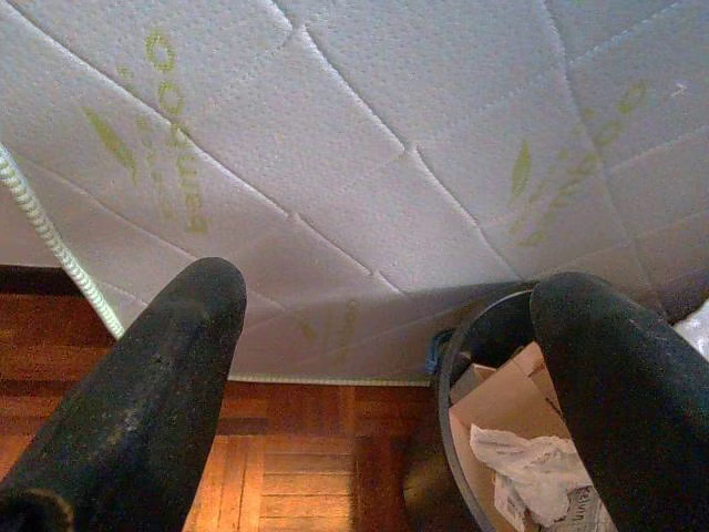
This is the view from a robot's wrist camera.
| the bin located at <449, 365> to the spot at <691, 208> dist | 9.6 inches |
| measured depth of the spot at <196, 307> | 3.0 inches |
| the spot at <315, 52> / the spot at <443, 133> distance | 3.9 inches |
